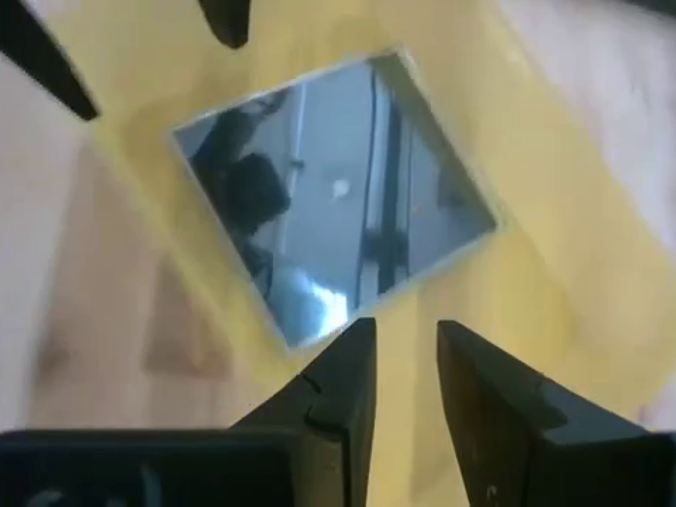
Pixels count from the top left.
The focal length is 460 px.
<question>I'd like the distance from the camera to point 45,337. Answer in a sentence.</question>
<answer>The camera is 20.5 cm from point 45,337.</answer>
<question>Which of point 576,324 and point 182,235 is the camera farther from? Answer in a sentence.</question>
<answer>My answer is point 576,324.</answer>
<question>whats closer to the camera point 120,114 or point 531,204
Answer in a sentence.</question>
<answer>Point 120,114 is in front.</answer>
<question>If I'm looking through this camera, how far away is point 478,228? Answer in a sentence.</question>
<answer>Its depth is about 26.4 cm.</answer>
